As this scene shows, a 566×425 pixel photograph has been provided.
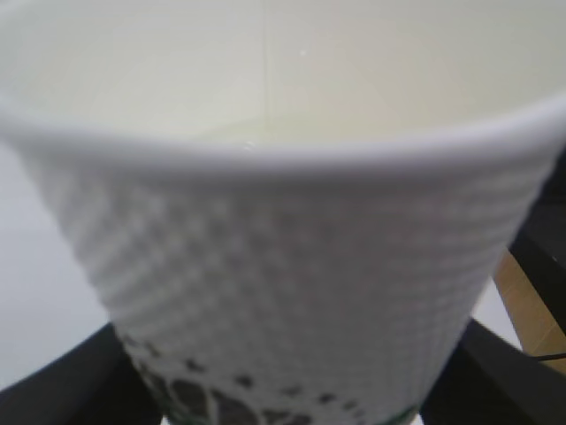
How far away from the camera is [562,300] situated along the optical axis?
1.012 feet

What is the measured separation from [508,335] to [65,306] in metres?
0.29

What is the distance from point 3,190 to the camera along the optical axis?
1.357ft

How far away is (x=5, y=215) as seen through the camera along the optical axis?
0.38 m

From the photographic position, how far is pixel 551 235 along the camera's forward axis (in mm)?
340

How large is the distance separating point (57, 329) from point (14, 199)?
176 millimetres

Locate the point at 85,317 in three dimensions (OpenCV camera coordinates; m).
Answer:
(-0.130, 0.079, 0.289)

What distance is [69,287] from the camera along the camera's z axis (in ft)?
1.02

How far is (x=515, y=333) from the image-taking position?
0.919 ft

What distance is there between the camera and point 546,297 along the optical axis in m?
0.31

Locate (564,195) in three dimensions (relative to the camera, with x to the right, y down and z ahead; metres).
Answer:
(0.237, -0.002, 0.369)

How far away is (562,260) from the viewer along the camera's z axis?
0.32m

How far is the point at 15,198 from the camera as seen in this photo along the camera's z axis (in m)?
0.40

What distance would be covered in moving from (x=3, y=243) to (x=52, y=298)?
8.9cm

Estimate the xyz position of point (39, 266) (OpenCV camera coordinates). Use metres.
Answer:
(-0.181, 0.051, 0.327)
